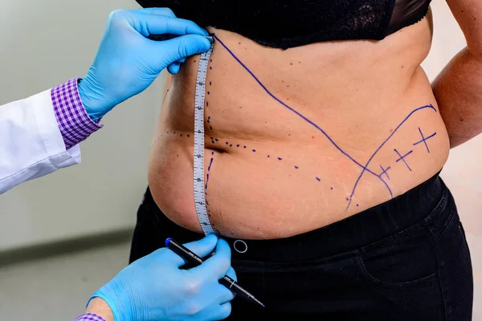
> How wide should I open the fingers to get around the blue latex glove near x=136, y=56? Give it in meters. Tell me briefly.
Around 0.082 m across.
> Camera distance of the purple checkered shirt cuff near x=71, y=114? Give it in meters. Tell me briefly.
Estimated at 0.769 m.
> Where along the depth axis is the measuring tape near x=201, y=145, counting from the camera? Give it in meters. Tell me briefly.
Around 0.757 m.
